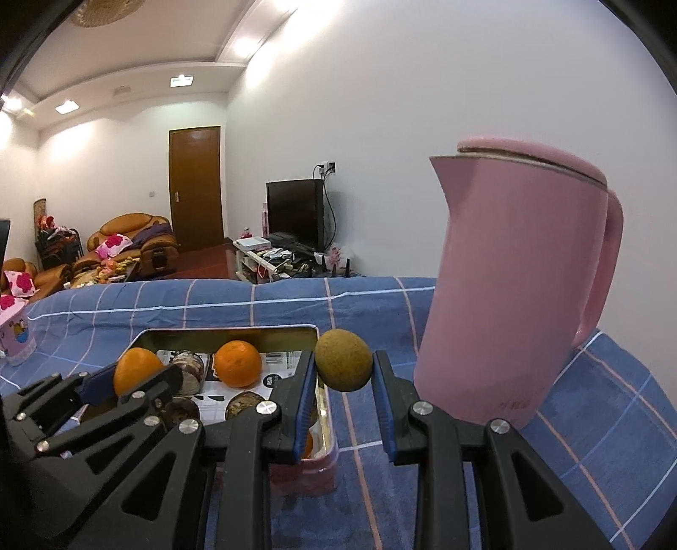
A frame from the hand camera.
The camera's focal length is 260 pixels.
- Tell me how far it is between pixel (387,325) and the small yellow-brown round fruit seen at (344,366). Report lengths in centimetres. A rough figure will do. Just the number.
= 19
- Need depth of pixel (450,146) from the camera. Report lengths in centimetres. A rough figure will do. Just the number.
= 87
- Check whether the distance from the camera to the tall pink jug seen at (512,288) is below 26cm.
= Yep.
